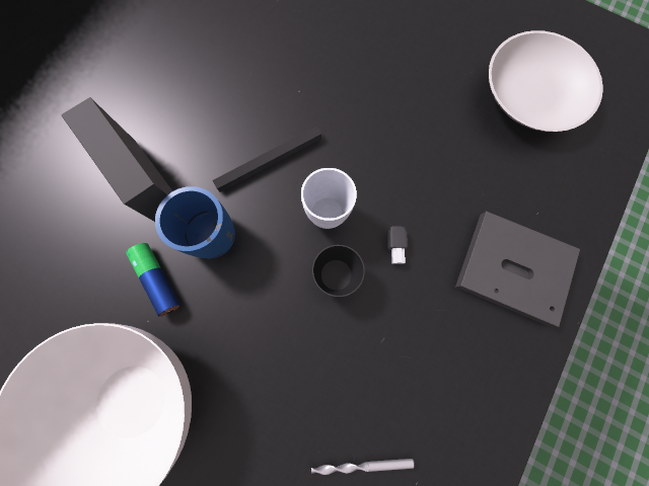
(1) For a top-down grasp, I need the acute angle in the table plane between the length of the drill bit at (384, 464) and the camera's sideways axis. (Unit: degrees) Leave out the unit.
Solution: 3
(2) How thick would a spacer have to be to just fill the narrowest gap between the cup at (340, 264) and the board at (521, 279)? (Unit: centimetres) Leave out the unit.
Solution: 9.8
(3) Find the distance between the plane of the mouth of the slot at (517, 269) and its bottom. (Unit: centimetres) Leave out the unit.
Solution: 0.9
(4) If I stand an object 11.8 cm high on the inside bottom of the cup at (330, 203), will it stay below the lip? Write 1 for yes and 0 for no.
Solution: 0
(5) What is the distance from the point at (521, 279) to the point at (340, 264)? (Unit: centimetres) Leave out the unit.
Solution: 17.6
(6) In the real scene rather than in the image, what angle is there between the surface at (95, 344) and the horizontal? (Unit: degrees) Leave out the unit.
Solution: 50
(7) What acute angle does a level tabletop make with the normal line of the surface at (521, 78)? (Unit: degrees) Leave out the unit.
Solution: 90
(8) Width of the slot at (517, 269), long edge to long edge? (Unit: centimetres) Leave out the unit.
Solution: 1.1
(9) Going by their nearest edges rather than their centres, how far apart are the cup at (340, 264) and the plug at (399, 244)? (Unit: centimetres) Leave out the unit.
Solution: 3.7
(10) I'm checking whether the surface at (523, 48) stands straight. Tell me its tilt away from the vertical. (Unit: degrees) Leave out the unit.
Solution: 46
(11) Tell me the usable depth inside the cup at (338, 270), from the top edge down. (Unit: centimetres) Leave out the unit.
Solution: 3.6
